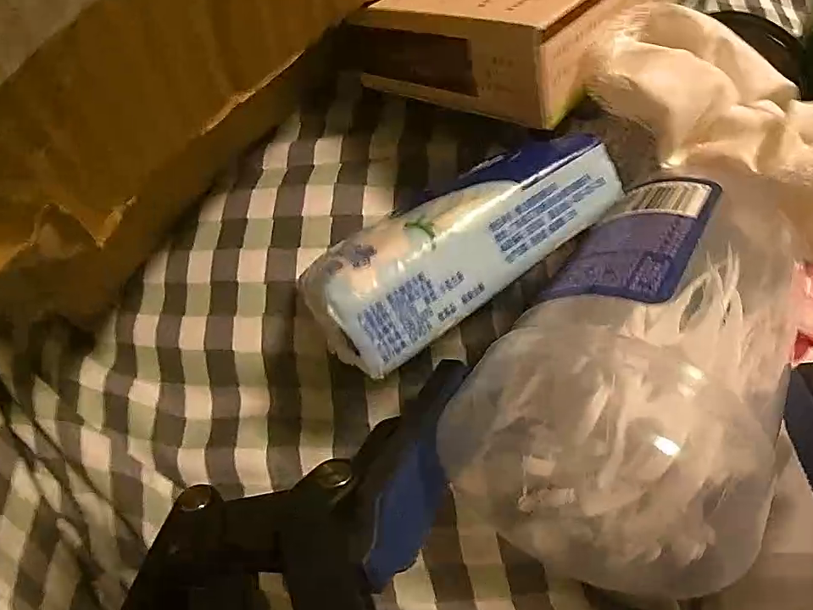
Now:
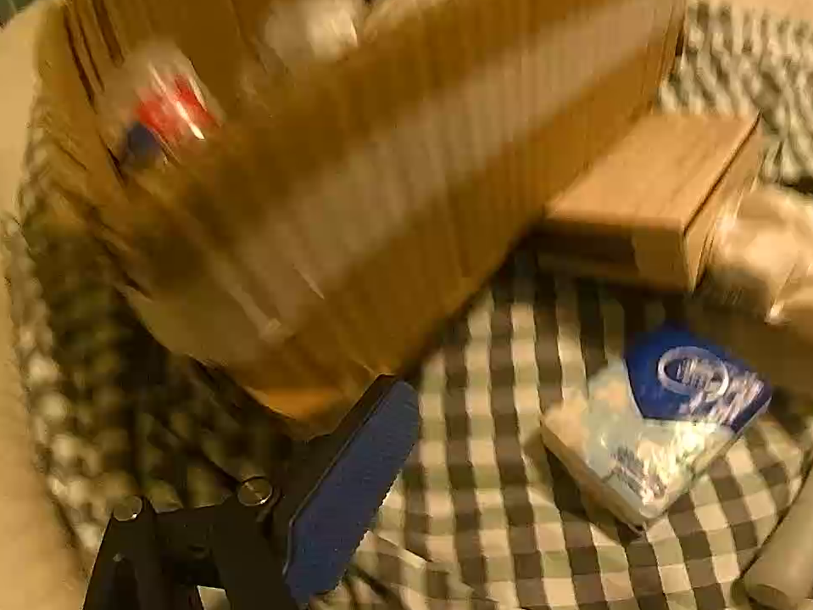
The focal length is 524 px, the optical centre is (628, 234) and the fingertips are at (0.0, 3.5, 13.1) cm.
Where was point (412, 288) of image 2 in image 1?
[143, 98]
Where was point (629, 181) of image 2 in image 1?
out of view
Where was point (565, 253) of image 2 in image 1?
[393, 70]
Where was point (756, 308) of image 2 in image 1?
[648, 154]
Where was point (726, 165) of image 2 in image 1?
out of view
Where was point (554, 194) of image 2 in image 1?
out of view
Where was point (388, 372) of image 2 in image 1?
[123, 225]
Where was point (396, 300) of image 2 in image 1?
[119, 115]
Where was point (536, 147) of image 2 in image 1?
out of view
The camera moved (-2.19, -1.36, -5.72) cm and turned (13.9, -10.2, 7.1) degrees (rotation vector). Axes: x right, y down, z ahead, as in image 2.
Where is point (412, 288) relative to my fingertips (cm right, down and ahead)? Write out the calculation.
In image 1: (143, 98)
Lens distortion: too large to triangulate
Estimated depth ≈ 14.2 cm
Right of the camera ≈ -6.3 cm
Down from the camera ≈ 1.5 cm
From the fingertips = (right, down, depth) - fingertips = (-6.3, 1.5, 14.2) - (0.0, 3.5, 13.1) = (-6.3, -2.0, 1.1) cm
Between the fingers? no
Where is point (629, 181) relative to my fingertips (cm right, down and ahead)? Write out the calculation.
In image 1: out of view, so can't triangulate
Estimated depth ≈ 21.3 cm
Right of the camera = (x - centre x) × depth / focal length = (629 - 628) × 21.3 / 524 = 0.0 cm
Down from the camera = (y - centre y) × depth / focal length = (181 - 234) × 21.3 / 524 = -2.2 cm
From the fingertips = (right, down, depth) - fingertips = (0.0, -2.2, 21.3) - (0.0, 3.5, 13.1) = (0.0, -5.7, 8.2) cm
Between the fingers? no
